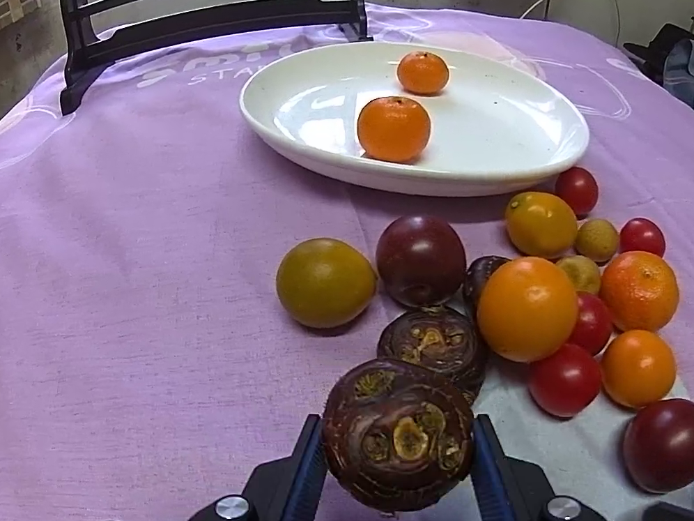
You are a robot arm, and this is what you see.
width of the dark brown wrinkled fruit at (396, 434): 39 millimeters
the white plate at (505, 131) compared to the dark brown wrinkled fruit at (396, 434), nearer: the dark brown wrinkled fruit
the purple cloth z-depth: 188 millimeters
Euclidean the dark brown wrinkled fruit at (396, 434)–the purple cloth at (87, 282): 193 millimeters
